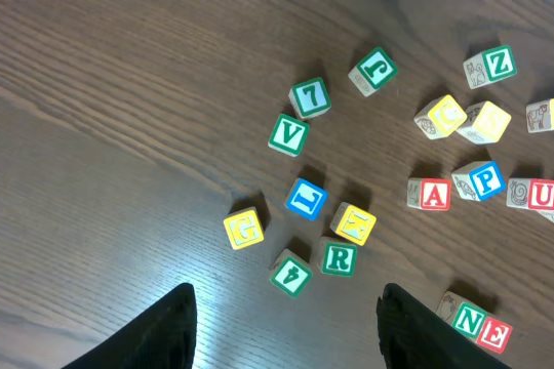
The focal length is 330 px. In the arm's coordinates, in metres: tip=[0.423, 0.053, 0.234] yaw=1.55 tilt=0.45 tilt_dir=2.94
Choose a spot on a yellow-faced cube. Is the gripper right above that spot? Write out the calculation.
Yellow-faced cube: pixel (242, 224)
Spot straight below the gripper: (261, 215)
Error right in the picture: about -0.018 m
Error up in the picture: about -0.005 m
Picture right, in the arm's axes = (cos(yaw), sin(yaw)) = (cos(1.55), sin(1.55)) = (0.021, 1.000)
Picture up, in the arm's axes = (-sin(yaw), cos(yaw)) = (-1.000, 0.021)
Move = error right * picture right + error up * picture up = -0.018 * (0.021, 1.000) + (-0.005) * (-1.000, 0.021) = (0.005, -0.018) m
New position = tip + move = (0.423, 0.053) + (0.005, -0.018) = (0.428, 0.035) m
Distance to move = sqrt(0.005^2 + (-0.018)^2) = 0.019 m
Lined up (within 0.02 m)? 0.019 < 0.02, so yes
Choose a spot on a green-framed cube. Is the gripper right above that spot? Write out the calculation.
Green-framed cube: pixel (289, 133)
Spot straight below the gripper: (261, 215)
Error right in the picture: about 0.023 m
Error up in the picture: about 0.078 m
Picture right, in the arm's axes = (cos(yaw), sin(yaw)) = (cos(1.55), sin(1.55)) = (0.021, 1.000)
Picture up, in the arm's axes = (-sin(yaw), cos(yaw)) = (-1.000, 0.021)
Move = error right * picture right + error up * picture up = 0.023 * (0.021, 1.000) + 0.078 * (-1.000, 0.021) = (-0.078, 0.025) m
New position = tip + move = (0.423, 0.053) + (-0.078, 0.025) = (0.345, 0.078) m
Distance to move = sqrt((-0.078)^2 + 0.025^2) = 0.082 m
Lined up (within 0.02 m)? 0.082 >= 0.02, so no
